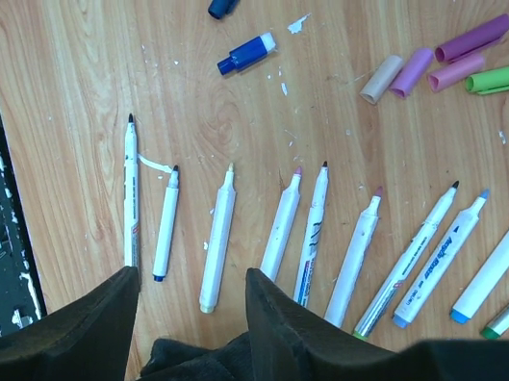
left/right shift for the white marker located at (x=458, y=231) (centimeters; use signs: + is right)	18.1
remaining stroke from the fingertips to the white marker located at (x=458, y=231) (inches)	3.3
